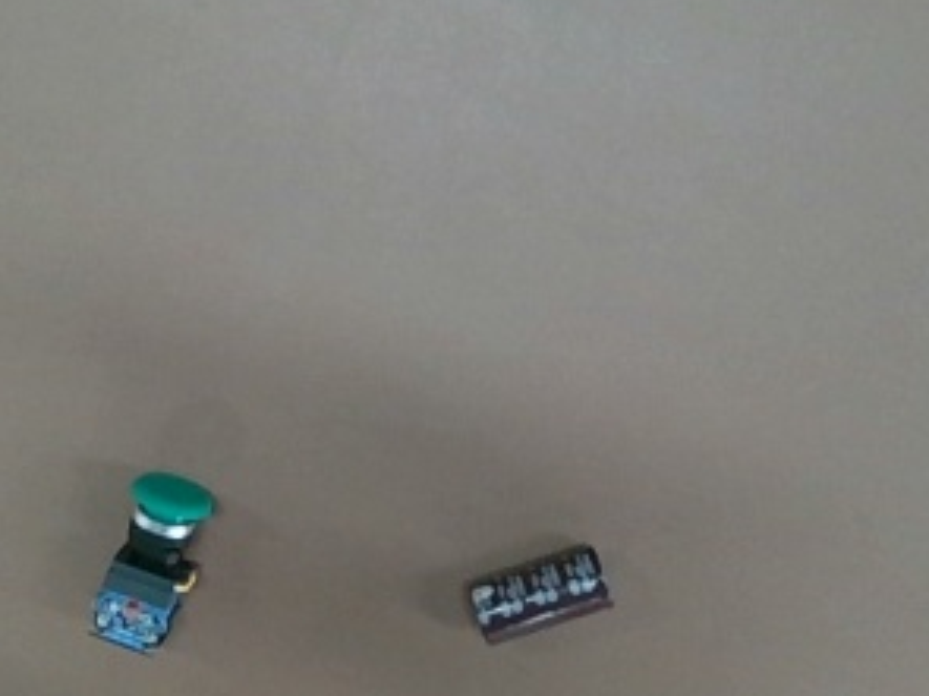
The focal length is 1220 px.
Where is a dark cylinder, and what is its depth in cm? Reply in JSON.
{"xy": [536, 593], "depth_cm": 56.0}
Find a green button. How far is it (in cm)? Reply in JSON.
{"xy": [155, 555], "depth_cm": 56.6}
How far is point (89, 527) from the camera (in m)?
0.590
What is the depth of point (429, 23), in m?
0.541
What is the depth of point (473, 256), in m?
0.558
